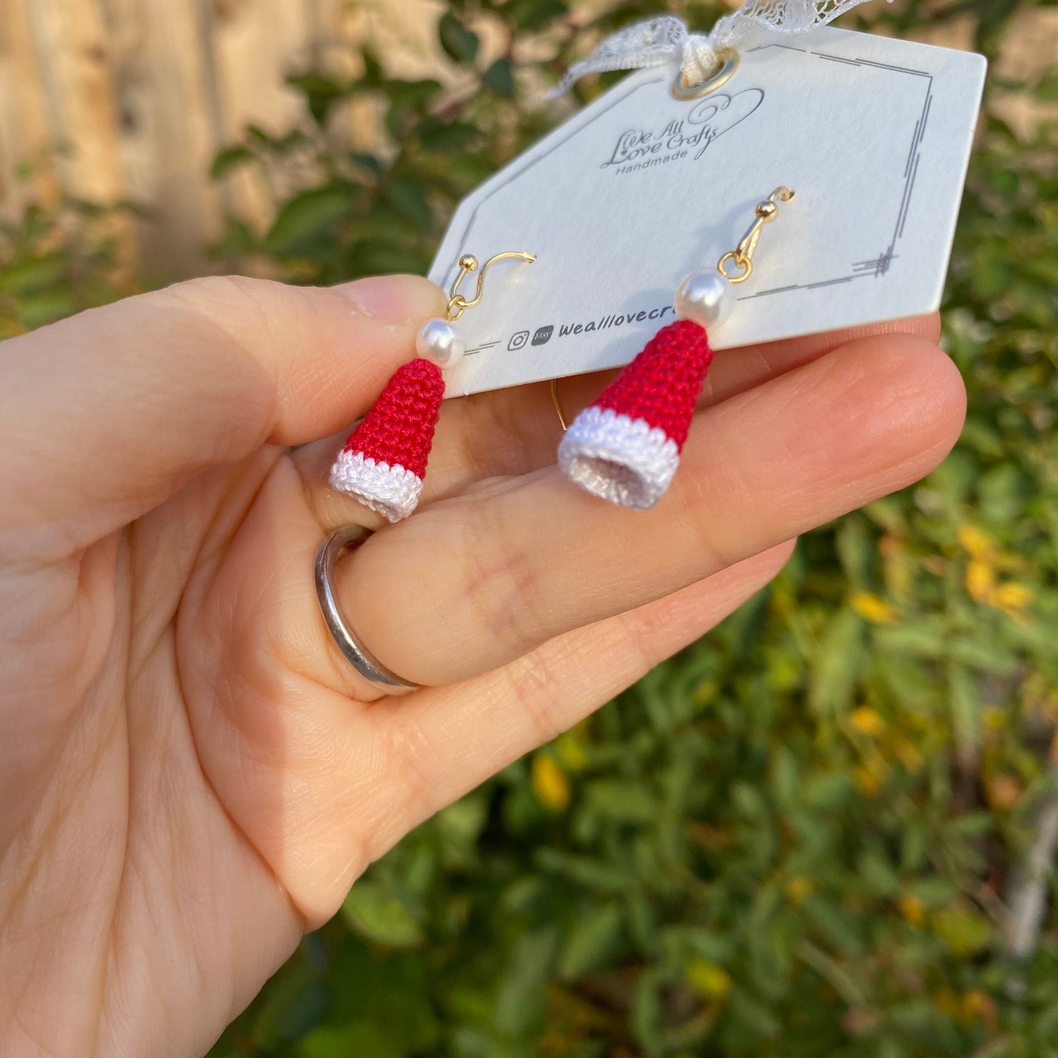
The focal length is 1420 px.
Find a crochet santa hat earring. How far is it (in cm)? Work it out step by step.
Pixel: (657, 387)
Endpoints: (597, 495), (777, 187)
Size in the image = sqrt((777 - 597)**2 + (495 - 187)**2) = 357 px
True size ~ 3.7 cm
Distance from the camera = focal length * true size / size in the image = 1420 * 3.7 / 357 = 14.7 cm
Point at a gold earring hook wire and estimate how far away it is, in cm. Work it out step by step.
Pixel: (753, 236)
Endpoints: (727, 278), (783, 187)
Size in the image = sqrt((783 - 727)**2 + (278 - 187)**2) = 107 px
True size ~ 1.1 cm
Distance from the camera = focal length * true size / size in the image = 1420 * 1.1 / 107 = 14.6 cm
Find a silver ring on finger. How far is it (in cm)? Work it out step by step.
Pixel: (341, 623)
Endpoints: (323, 541), (383, 693)
Size in the image = sqrt((383 - 323)**2 + (693 - 541)**2) = 163 px
True size ~ 2.0 cm
Distance from the camera = focal length * true size / size in the image = 1420 * 2.0 / 163 = 17.4 cm
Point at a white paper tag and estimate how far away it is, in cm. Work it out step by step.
Pixel: (705, 197)
Endpoints: (446, 285), (976, 116)
Size in the image = sqrt((976 - 446)**2 + (285 - 116)**2) = 556 px
True size ~ 6.2 cm
Distance from the camera = focal length * true size / size in the image = 1420 * 6.2 / 556 = 15.8 cm
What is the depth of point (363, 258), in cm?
21.4
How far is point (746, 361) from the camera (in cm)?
16.5
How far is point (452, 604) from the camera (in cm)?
16.6
